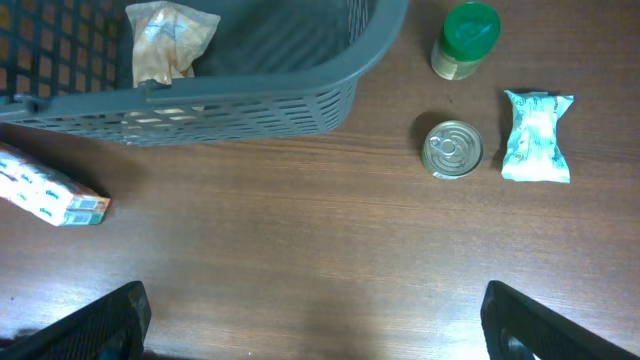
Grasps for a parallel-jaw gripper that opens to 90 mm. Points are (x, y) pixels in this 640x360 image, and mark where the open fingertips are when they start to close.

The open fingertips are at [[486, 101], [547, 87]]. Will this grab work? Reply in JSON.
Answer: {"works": false, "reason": "slips"}

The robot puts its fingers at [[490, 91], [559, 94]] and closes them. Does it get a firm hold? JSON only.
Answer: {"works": false, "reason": "slips"}

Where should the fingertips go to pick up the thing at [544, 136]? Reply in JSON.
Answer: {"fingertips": [[498, 136], [557, 141]]}

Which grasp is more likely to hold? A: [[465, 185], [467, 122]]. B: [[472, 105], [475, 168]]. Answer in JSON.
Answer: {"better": "A", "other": "finger_hits_object"}

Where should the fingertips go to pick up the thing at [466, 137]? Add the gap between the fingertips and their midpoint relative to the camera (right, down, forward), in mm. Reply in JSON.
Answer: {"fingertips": [[427, 128], [469, 178]], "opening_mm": 90, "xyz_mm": [183, -36, 450]}

